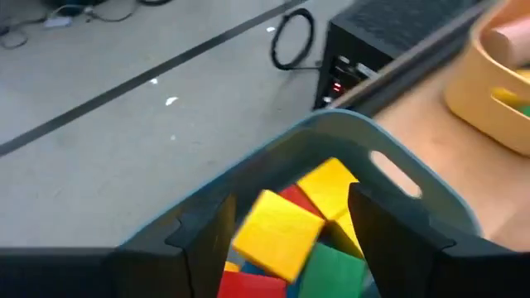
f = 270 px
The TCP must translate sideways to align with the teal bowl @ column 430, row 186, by 2.8 in to the right.
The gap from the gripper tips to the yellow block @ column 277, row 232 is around 1.1 in.
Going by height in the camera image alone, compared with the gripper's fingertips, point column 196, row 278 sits lower.
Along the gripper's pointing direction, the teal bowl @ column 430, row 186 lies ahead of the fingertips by 1.0 in.
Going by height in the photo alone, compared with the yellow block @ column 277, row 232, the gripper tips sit higher.
